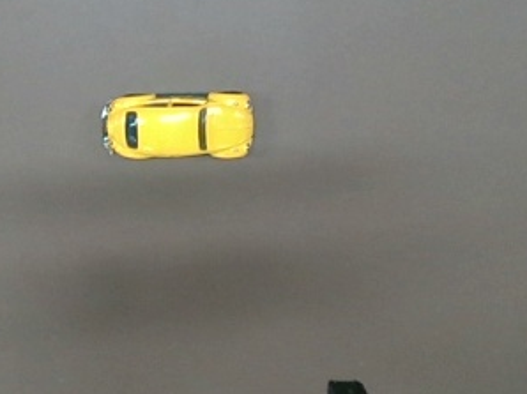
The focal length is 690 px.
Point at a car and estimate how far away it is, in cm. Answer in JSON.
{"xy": [179, 126], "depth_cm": 47.7}
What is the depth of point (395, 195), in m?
0.518
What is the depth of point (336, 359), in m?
0.537
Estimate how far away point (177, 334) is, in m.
0.537
